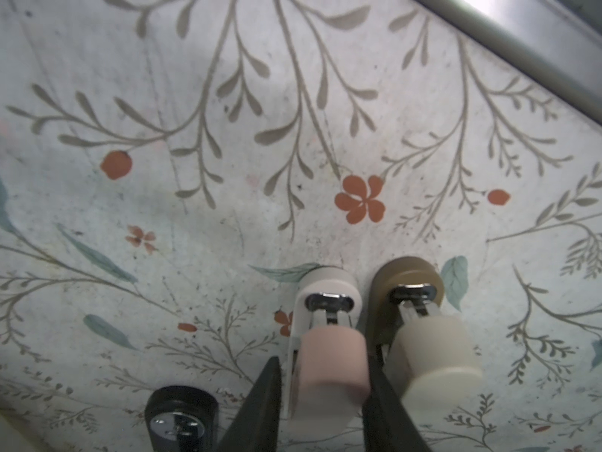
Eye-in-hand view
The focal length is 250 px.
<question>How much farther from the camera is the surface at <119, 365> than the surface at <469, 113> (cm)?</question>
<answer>6.1 centimetres</answer>
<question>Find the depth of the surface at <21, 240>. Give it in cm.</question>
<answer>10.1 centimetres</answer>
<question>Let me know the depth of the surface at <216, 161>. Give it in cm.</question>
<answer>8.4 centimetres</answer>
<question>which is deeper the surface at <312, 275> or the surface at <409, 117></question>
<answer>the surface at <312, 275></answer>
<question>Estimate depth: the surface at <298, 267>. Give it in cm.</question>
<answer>10.3 centimetres</answer>
